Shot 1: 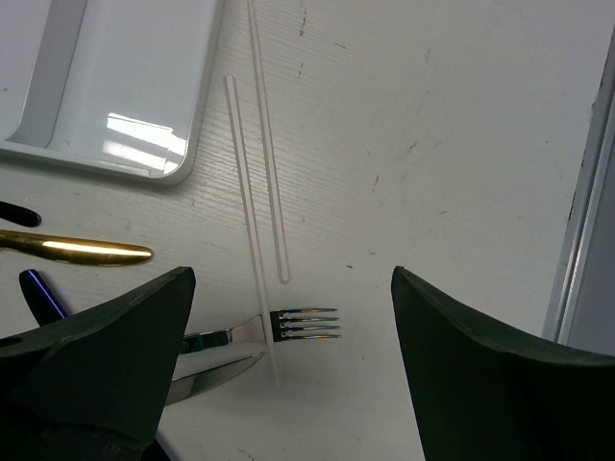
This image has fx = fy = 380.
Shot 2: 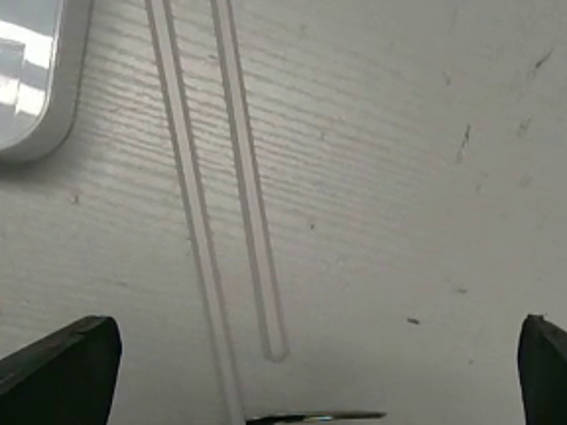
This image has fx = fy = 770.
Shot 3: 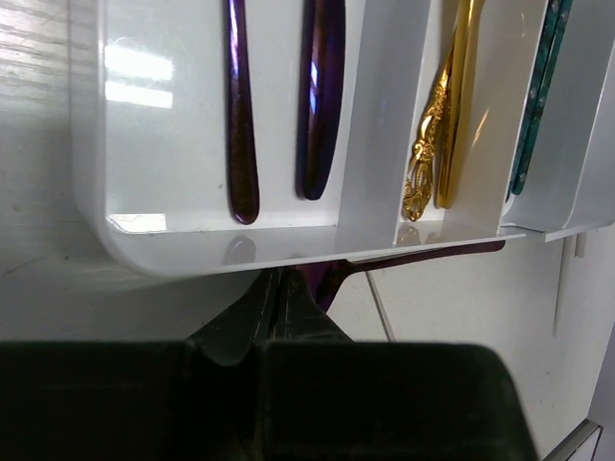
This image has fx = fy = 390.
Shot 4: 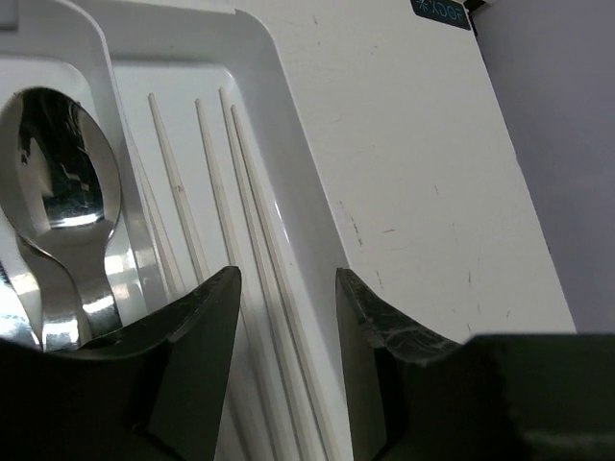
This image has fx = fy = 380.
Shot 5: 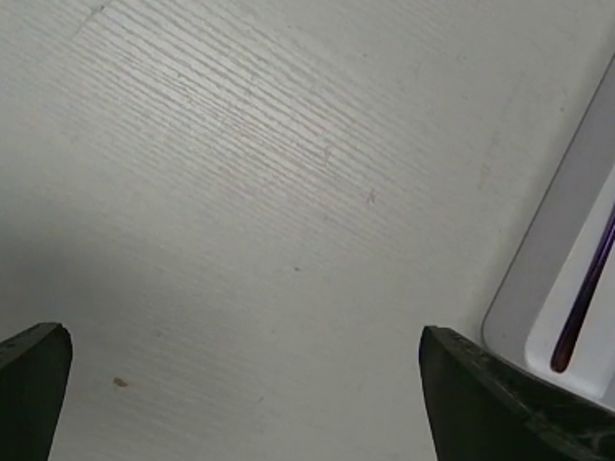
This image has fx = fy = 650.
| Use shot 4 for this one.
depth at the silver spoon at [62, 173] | 0.133m |
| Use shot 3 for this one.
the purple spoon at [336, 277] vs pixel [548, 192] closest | the purple spoon at [336, 277] |
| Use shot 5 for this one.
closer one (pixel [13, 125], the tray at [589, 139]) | pixel [13, 125] |
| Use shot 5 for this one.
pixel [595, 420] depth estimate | 0.090m |
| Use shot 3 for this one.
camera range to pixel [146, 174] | 0.117m |
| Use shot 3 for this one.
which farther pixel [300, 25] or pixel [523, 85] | pixel [523, 85] |
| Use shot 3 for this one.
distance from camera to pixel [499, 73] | 0.199m |
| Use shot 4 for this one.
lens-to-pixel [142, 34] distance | 0.175m |
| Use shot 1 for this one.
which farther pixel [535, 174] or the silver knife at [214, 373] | pixel [535, 174] |
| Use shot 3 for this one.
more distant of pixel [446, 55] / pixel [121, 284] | pixel [446, 55] |
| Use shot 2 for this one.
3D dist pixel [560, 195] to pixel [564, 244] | 0.019m |
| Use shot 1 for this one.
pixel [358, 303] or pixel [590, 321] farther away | pixel [590, 321] |
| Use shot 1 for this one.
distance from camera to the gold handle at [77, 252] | 0.254m |
